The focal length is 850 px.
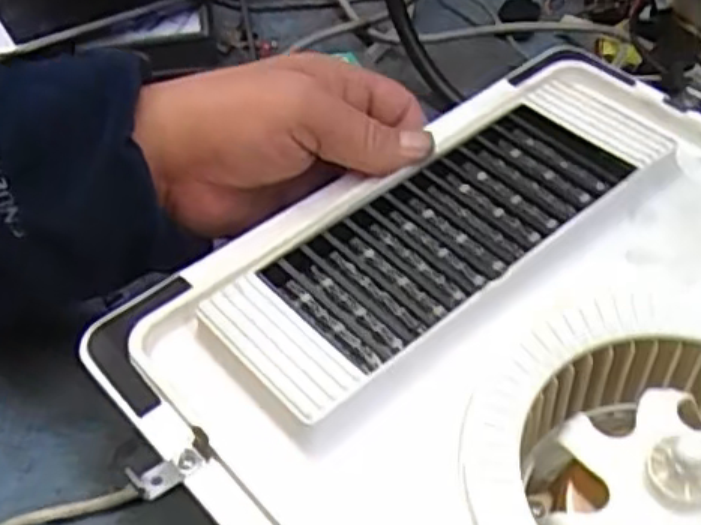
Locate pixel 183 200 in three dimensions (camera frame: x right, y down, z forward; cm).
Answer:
(-7.2, -2.7, 38.3)

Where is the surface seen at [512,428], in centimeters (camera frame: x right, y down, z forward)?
(5.9, 6.0, 30.3)

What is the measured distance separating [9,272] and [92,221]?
0.05 m

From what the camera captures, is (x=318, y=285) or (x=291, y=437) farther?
(x=318, y=285)

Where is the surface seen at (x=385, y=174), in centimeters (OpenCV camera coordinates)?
(1.6, -4.0, 38.6)

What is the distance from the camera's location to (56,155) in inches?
13.85

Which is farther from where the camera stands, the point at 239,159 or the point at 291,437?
the point at 239,159

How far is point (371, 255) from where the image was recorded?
0.36 m

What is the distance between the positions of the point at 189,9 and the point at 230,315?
1.057ft

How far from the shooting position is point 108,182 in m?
0.35

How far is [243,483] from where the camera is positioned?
29.5 centimetres

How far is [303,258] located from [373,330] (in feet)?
0.14

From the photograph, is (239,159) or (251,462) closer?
(251,462)

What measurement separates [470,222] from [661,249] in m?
0.08

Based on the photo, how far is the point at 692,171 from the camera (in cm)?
40.3

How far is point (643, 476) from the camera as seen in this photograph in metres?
0.30

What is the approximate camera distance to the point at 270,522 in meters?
0.28

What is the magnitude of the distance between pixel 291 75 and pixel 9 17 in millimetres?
295

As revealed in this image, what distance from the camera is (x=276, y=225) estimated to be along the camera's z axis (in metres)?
0.38

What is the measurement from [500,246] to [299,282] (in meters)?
0.09

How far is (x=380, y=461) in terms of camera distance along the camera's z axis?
11.82 inches
